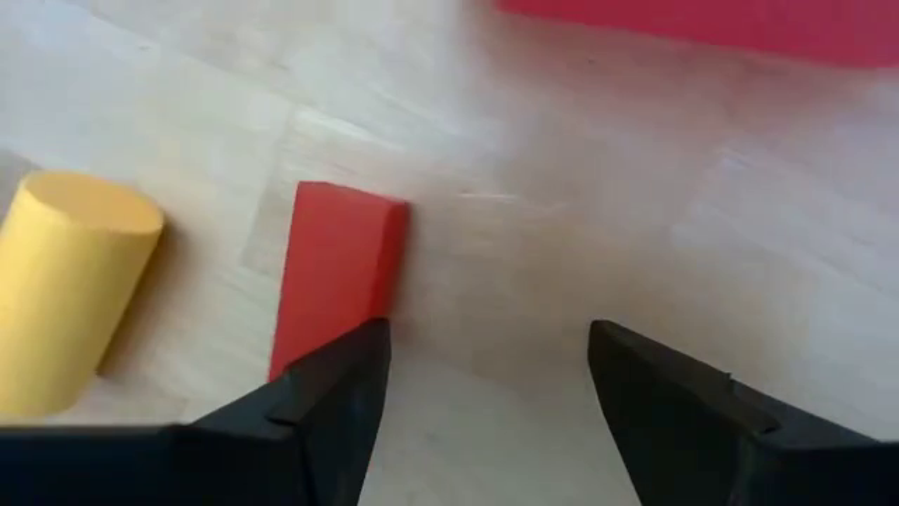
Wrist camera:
Which way does the yellow block at pixel (82,226) travel if it's shoved outward, away from the photo's middle, left or right?
(A) left
(B) right
(A) left
If the red block at pixel (347,229) slides right in the image, does the sideways gap between it and the yellow block at pixel (82,226) get smaller?
(A) yes
(B) no
(B) no
